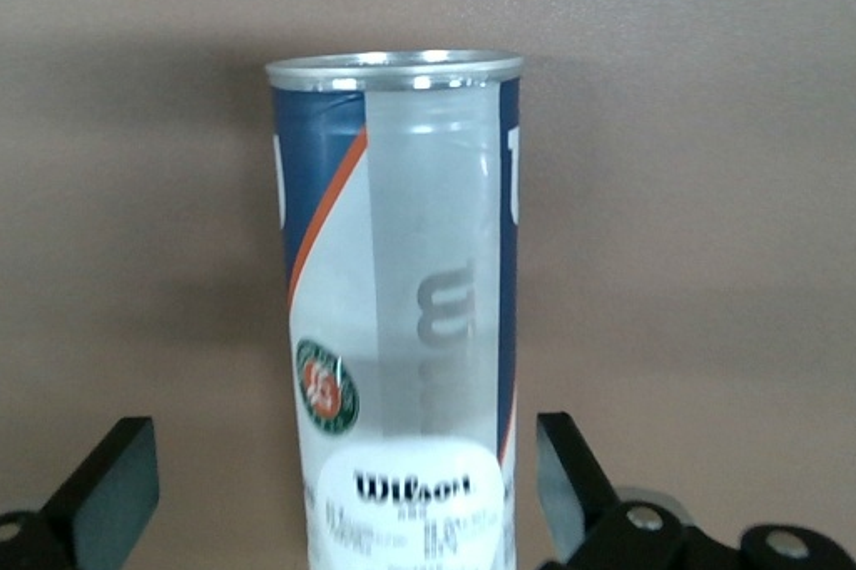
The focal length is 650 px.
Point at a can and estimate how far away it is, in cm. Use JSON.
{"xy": [395, 142], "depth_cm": 16.4}
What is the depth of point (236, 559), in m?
0.286
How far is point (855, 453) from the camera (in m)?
0.256
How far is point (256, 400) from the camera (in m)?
0.265
